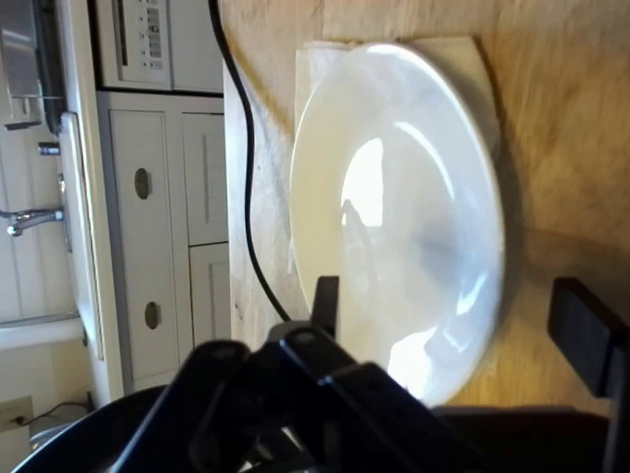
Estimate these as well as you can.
Prompt: i need the depth for pixel (463, 338)
No need to be exact.
Response: Looks like 0.19 meters.

Prompt: Quick one: depth of pixel (346, 287)? No need to be exact.
Response: Depth: 0.28 meters.

Prompt: What is the distance between the camera and pixel (557, 269)? No need to be exact.
Response: Maybe 0.17 meters.

